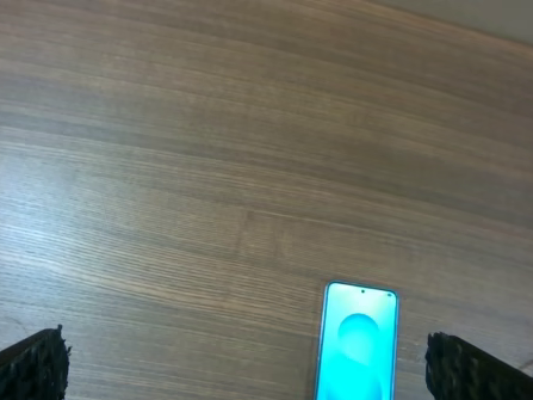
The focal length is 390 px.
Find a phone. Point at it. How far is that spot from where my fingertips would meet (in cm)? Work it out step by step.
Where the fingertips would meet: pixel (251, 353), depth ≈ 9.5 cm
Phone: pixel (358, 330), depth ≈ 35.4 cm
Forward = object depth − fingertip depth = 35.4 − 9.5 = 25.9 cm
Right of the fingertips ≈ 9.6 cm
Down from the fingertips ≈ 7.0 cm
Distance = √(forward² + right² + down²) = √(25.9² + 9.6² + 7.0²) = 28.5 cm
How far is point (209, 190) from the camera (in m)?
0.378
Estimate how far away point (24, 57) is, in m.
0.388
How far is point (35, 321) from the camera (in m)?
0.330
